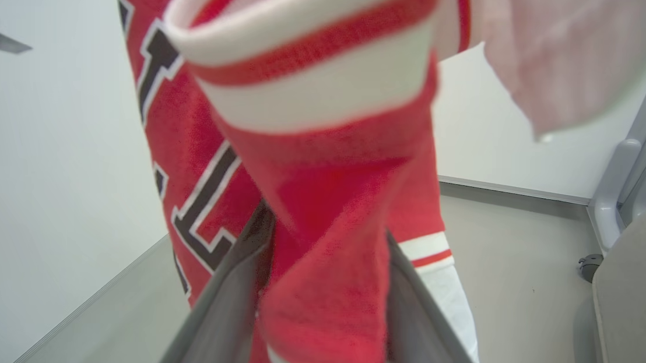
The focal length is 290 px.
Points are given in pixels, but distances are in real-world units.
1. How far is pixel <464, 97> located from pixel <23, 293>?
39.6 in
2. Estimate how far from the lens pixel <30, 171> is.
18.0 in
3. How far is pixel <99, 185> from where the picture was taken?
21.9 in
